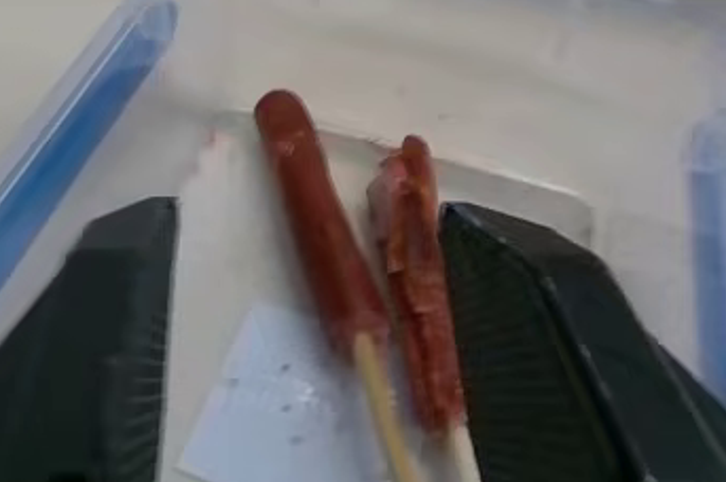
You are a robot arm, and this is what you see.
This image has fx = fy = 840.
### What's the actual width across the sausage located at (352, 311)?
About 15 mm

